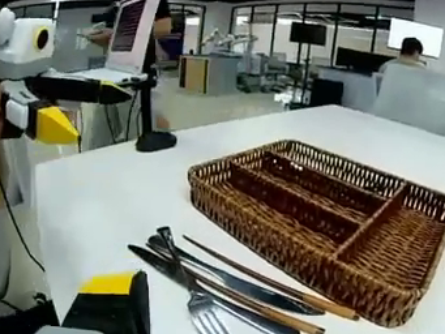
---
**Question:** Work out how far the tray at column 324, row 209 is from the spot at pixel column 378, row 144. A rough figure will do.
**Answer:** About 559 millimetres.

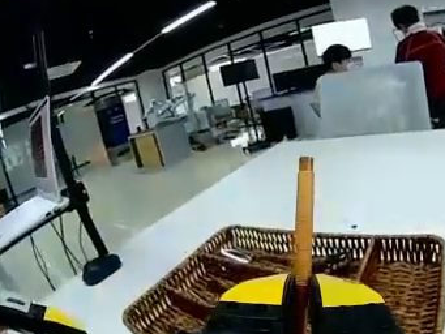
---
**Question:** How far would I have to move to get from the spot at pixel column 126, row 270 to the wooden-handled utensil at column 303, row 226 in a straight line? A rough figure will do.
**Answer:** About 527 millimetres.

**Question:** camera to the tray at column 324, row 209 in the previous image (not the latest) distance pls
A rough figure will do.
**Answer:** About 334 millimetres.

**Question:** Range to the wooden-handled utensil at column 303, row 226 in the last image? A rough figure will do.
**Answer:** About 103 millimetres.

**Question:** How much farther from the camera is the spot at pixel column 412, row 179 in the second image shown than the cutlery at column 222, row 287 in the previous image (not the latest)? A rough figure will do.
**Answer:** 219 millimetres.

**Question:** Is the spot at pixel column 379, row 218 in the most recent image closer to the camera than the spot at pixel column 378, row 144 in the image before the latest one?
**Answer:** Yes.

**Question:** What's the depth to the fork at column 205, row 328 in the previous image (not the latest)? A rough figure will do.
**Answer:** About 226 millimetres.

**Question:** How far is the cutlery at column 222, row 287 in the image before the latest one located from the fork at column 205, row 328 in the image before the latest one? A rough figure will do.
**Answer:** About 56 millimetres.

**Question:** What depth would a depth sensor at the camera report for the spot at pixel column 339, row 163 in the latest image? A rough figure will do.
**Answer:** About 737 millimetres.

